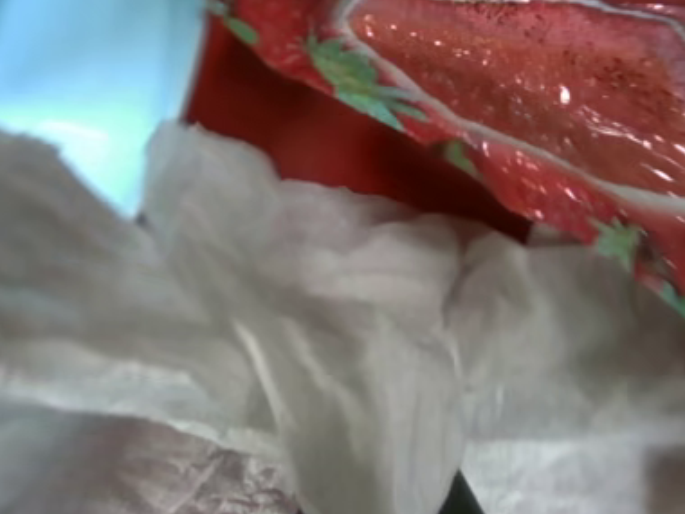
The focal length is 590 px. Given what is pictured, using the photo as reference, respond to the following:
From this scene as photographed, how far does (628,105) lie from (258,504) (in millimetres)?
89

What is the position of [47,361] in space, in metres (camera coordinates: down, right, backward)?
(0.017, -0.047, -0.099)

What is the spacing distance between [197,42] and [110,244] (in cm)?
3.5

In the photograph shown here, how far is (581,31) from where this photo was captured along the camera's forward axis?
76mm

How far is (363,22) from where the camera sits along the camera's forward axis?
76 millimetres

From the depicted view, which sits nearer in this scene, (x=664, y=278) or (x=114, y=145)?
(x=664, y=278)

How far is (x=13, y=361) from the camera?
3.91 inches

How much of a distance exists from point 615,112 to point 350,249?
44mm

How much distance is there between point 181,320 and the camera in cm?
10.0

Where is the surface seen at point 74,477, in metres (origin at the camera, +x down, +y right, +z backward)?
(0.040, -0.048, -0.111)

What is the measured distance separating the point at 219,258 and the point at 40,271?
0.028 m

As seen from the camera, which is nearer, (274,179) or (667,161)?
(667,161)

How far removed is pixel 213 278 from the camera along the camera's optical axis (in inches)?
3.86

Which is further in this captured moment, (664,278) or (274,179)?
(274,179)

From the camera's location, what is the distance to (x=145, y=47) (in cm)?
8.8

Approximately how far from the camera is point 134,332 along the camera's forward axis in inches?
3.93

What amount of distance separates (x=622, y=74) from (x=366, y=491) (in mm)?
63

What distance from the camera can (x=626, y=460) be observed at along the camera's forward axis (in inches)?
3.48

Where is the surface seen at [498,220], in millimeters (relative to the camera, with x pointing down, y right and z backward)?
(-6, 25, -92)

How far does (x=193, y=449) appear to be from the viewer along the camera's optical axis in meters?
0.106
